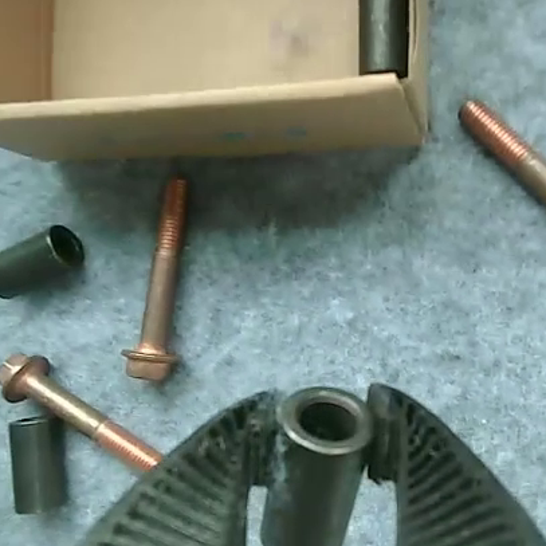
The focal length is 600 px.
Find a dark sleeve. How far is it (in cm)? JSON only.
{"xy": [313, 495], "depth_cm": 11.3}
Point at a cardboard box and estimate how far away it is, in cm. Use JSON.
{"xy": [184, 117], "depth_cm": 17.9}
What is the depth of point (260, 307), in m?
0.219
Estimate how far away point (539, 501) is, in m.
0.192
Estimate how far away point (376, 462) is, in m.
0.115
